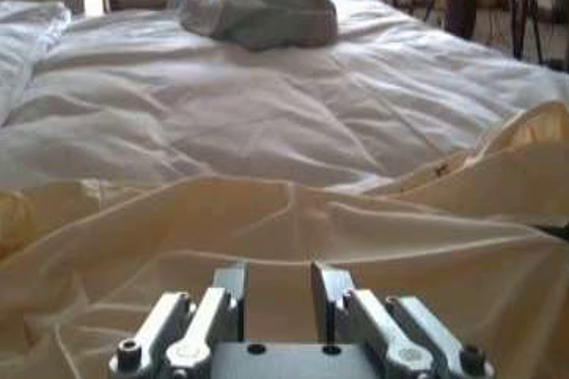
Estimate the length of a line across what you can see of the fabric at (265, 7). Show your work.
Actual size ≈ 47.0 cm
Opposite edges: (181, 7), (335, 7)
Size in the image = 335 − 181 = 154 px
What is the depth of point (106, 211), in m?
0.527
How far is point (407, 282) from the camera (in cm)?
43.5
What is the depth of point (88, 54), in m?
1.173
